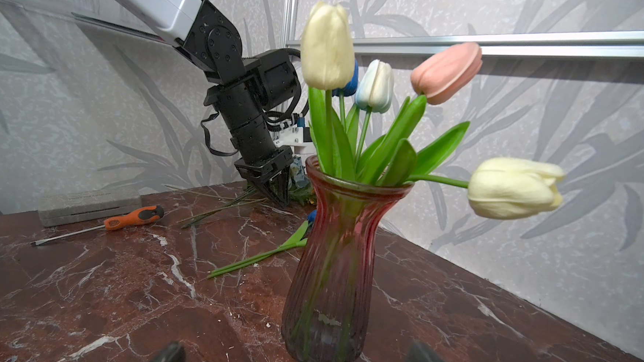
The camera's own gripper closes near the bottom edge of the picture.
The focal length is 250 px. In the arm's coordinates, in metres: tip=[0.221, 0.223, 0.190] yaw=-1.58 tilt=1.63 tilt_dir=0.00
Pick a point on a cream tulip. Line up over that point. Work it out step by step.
Cream tulip: at (513, 191)
Going straight down, the gripper lands: below the image
Offset right in the image: about 0.121 m
Offset up in the image: about 0.064 m
Image right, in the arm's axes = (cos(yaw), sin(yaw)) = (cos(-1.58), sin(-1.58)) = (-0.009, -1.000)
Image up, in the arm's axes = (-sin(yaw), cos(yaw)) = (1.000, -0.009)
Move = offset right * image right + offset up * image up = 0.121 * (-0.009, -1.000) + 0.064 * (1.000, -0.009) = (0.063, -0.122) m
Goal = tip + move = (0.221, 0.223) + (0.063, -0.122) = (0.284, 0.101) m
Length of the move = sqrt(0.063^2 + (-0.122)^2) = 0.137 m
Lined up before the move (within 0.02 m)? 0.137 >= 0.02, so no
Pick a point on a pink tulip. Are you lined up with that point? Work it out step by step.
Pink tulip: at (439, 77)
Going straight down, the gripper lands: below the image
Offset right in the image: about 0.098 m
Offset up in the image: about 0.136 m
Image right, in the arm's axes = (cos(yaw), sin(yaw)) = (cos(-1.58), sin(-1.58)) = (-0.009, -1.000)
Image up, in the arm's axes = (-sin(yaw), cos(yaw)) = (1.000, -0.009)
Move = offset right * image right + offset up * image up = 0.098 * (-0.009, -1.000) + 0.136 * (1.000, -0.009) = (0.135, -0.099) m
Goal = tip + move = (0.221, 0.223) + (0.135, -0.099) = (0.356, 0.124) m
Length of the move = sqrt(0.135^2 + (-0.099)^2) = 0.167 m
Lined up (within 0.02 m)? 0.167 >= 0.02, so no
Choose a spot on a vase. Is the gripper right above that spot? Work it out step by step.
Vase: at (327, 302)
Going straight down, the gripper lands: below the image
Offset right in the image: about 0.049 m
Offset up in the image: about 0.125 m
Image right, in the arm's axes = (cos(yaw), sin(yaw)) = (cos(-1.58), sin(-1.58)) = (-0.009, -1.000)
Image up, in the arm's axes = (-sin(yaw), cos(yaw)) = (1.000, -0.009)
Move = offset right * image right + offset up * image up = 0.049 * (-0.009, -1.000) + 0.125 * (1.000, -0.009) = (0.125, -0.050) m
Goal = tip + move = (0.221, 0.223) + (0.125, -0.050) = (0.346, 0.173) m
Length of the move = sqrt(0.125^2 + (-0.050)^2) = 0.135 m
Lined up (within 0.02 m)? 0.135 >= 0.02, so no
